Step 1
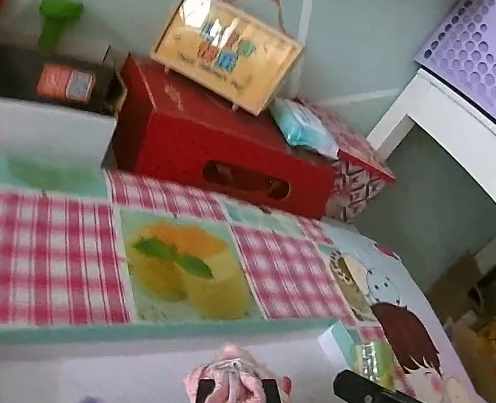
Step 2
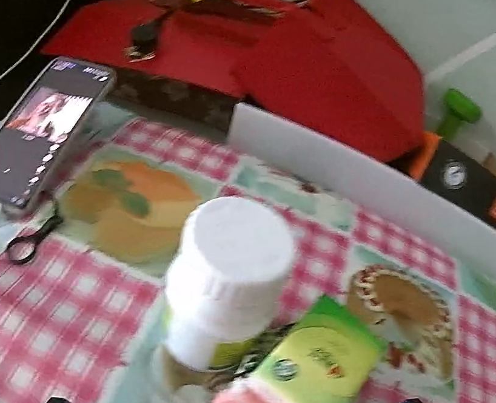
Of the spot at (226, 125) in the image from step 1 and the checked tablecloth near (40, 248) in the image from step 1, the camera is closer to the checked tablecloth near (40, 248) in the image from step 1.
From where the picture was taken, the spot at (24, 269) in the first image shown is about 21 centimeters away.
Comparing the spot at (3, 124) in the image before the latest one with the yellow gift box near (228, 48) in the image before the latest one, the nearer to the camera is the spot at (3, 124) in the image before the latest one.
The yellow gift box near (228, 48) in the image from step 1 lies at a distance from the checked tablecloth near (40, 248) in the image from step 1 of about 41 centimeters.
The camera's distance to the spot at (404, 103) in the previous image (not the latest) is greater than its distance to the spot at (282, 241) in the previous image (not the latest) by 36 centimeters.
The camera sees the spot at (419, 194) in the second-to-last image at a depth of 111 centimeters.
